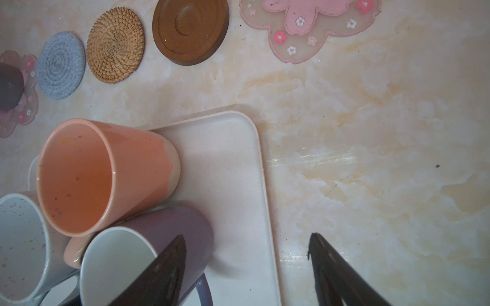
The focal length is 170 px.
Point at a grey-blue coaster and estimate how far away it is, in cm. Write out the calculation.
Pixel: (60, 65)
Opposite edges: (47, 95), (75, 36)
Apparent span = √((75 − 47)² + (95 − 36)²) = 65 px
Physical span ≈ 10.5 cm
Depth = focal length × physical span ÷ apparent span = 170 × 10.5 ÷ 65 = 27.5 cm
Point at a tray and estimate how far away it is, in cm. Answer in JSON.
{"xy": [222, 184], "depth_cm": 20.7}
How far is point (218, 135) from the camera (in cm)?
21.2
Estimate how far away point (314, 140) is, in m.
0.187
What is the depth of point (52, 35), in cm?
30.0
